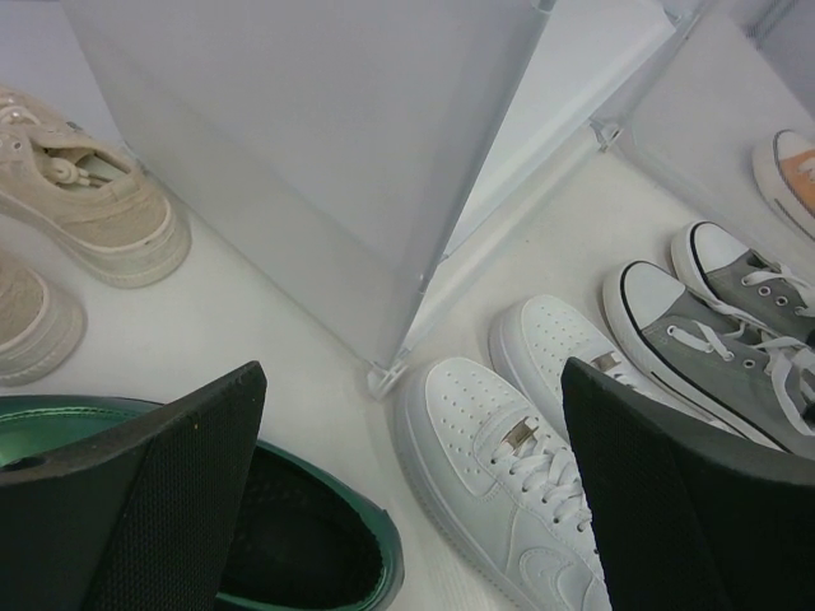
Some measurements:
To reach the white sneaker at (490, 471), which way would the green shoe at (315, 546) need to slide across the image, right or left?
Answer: right
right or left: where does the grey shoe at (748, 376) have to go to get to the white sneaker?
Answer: left
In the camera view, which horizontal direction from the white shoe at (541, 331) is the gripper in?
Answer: left
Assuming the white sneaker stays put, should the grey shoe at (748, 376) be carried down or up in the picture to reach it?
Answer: down
